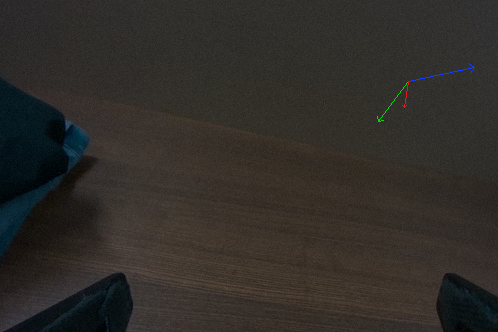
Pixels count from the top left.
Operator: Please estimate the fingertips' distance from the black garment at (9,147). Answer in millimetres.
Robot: The fingertips are 253mm from the black garment at (9,147).
